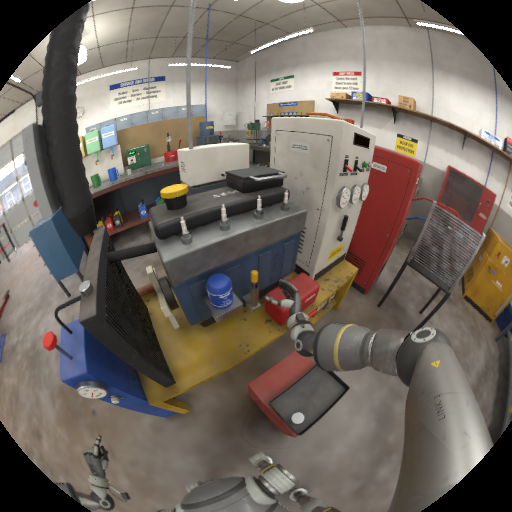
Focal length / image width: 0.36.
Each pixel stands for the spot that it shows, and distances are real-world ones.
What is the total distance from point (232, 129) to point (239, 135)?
307mm

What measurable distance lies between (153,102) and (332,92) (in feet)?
13.894

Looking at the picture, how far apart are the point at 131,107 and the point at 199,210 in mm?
5141

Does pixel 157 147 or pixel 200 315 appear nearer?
pixel 200 315

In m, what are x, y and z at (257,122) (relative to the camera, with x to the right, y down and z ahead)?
(0.040, -3.517, 3.943)

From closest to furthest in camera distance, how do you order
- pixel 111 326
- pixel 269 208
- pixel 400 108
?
1. pixel 111 326
2. pixel 269 208
3. pixel 400 108

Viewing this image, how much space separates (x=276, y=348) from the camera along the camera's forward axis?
1.101 meters

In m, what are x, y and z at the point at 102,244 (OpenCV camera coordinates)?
(-0.476, -0.036, 0.428)

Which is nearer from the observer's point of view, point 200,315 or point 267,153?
point 200,315

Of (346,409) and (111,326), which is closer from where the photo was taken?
(111,326)

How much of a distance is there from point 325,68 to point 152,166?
3.599m

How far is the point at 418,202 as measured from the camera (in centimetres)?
198.1

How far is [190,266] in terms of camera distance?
0.493m

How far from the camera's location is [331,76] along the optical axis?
79.56 inches

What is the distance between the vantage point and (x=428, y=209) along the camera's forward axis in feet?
6.129

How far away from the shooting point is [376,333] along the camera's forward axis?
0.255 m

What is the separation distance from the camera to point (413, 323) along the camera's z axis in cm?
113.6

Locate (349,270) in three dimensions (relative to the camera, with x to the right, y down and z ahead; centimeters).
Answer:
(60.2, 9.3, 107.3)

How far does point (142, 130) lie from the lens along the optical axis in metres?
1.795

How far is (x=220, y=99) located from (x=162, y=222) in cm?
577.1

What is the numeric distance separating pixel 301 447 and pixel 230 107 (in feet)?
22.223

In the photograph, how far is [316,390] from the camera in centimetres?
60.8

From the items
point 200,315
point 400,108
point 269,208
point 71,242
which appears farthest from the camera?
point 400,108
